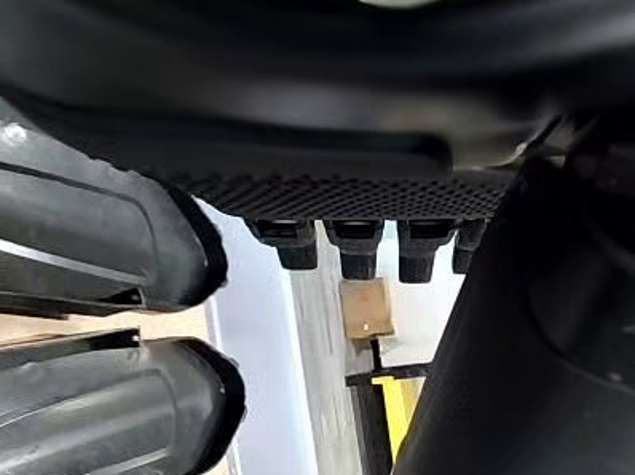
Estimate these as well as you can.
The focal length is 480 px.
Q1. Compute the depth of pixel [192, 308] in camera coordinates. (Unit: inches) Return JSON.
A1. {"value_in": 16.6}

Q2. Find the difference in distance from the camera, pixel [126, 380] versus pixel [200, 153]. (Unit: inches) Return JSON.
A2. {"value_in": 10.8}

Q3. For this image, is the camera closer to pixel [40, 316] or not, when compared with pixel [437, 365]? Return JSON.
A3. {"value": false}

Q4. whats closer to the camera pixel [138, 235] or pixel [437, 421]
Return JSON.
A4. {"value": "pixel [437, 421]"}

